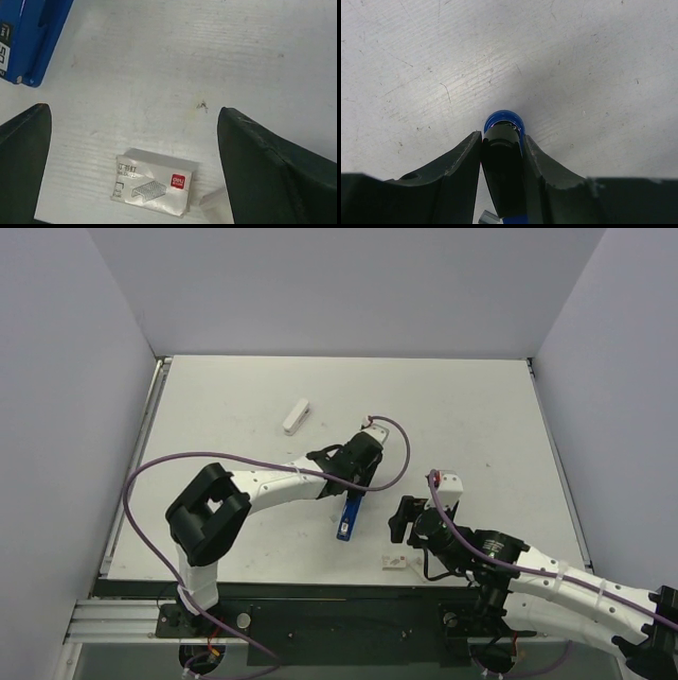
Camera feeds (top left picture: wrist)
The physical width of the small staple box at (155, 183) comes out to 49 mm.
